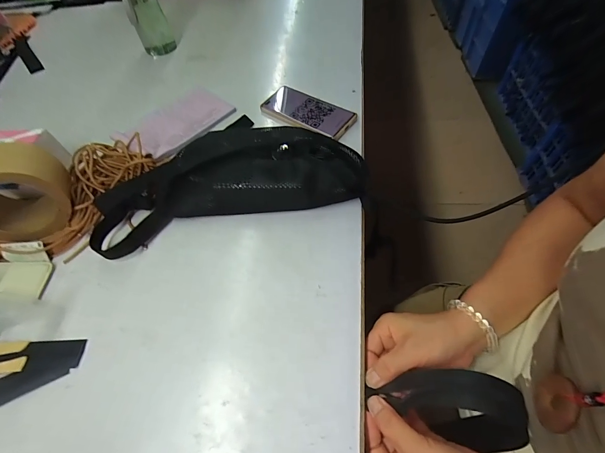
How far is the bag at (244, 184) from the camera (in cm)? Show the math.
Edge pixels: (93, 228), (363, 159)
Real size ≈ 38.5 cm
Size in pixels = sqrt((363 - 93)^2 + (228 - 159)^2) = 279 px
Focal length ≈ 300 px
Distance from the camera = focal length * real size / size in pixels = 300 * 38.5 / 279 = 41.4 cm
